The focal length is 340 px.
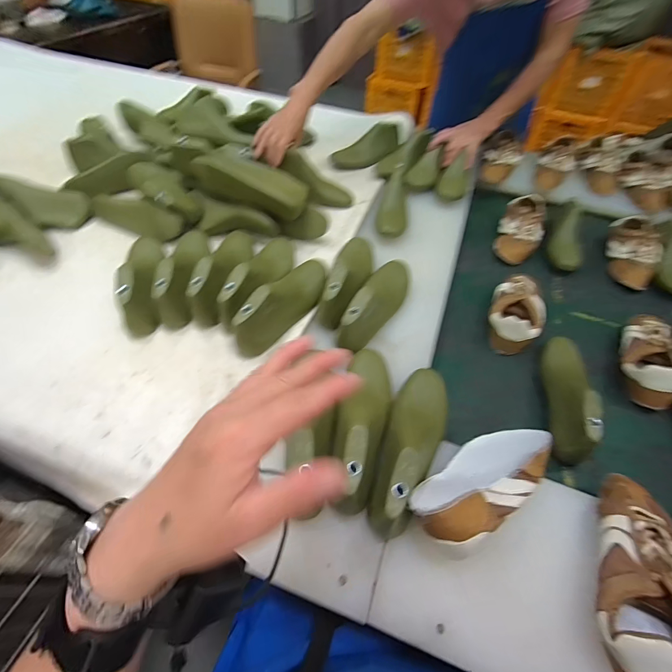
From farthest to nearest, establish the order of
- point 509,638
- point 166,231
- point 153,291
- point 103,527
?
point 166,231 → point 153,291 → point 509,638 → point 103,527

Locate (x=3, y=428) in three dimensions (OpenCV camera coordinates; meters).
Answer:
(-0.489, 0.137, 0.500)

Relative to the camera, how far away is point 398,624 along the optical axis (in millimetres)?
387

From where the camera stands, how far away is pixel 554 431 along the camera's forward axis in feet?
1.824

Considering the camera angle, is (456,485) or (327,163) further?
(327,163)

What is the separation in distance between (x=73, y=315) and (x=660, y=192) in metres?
1.430

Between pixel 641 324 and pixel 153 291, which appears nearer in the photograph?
pixel 153 291

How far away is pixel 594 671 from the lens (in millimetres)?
366

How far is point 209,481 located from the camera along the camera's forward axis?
0.163m

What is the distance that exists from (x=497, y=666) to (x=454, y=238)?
75.0cm

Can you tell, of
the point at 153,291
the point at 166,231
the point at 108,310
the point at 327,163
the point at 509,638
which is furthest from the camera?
the point at 327,163

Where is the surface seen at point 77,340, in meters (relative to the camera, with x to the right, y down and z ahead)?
(-0.455, 0.007, 0.600)

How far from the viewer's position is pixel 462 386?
0.635m

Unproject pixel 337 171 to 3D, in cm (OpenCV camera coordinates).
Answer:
(0.6, -48.6, 100.6)

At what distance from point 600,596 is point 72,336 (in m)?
0.852

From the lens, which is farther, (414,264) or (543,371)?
(414,264)

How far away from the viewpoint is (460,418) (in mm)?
616

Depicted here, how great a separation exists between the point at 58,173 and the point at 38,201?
293 mm

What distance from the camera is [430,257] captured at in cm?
79.0

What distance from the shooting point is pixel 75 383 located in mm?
549

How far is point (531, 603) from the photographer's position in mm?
403

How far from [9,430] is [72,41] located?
252.5cm

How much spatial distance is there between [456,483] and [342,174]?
893mm
